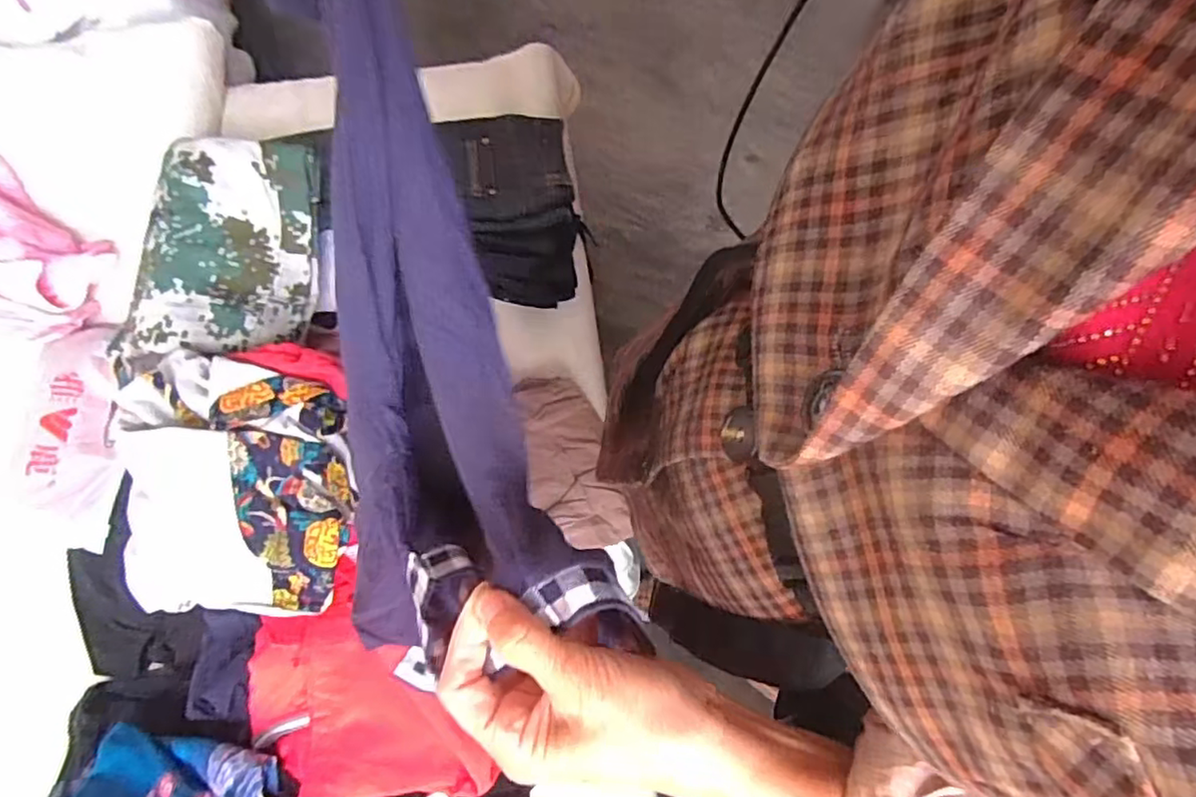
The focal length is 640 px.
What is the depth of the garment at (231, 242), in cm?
71.5
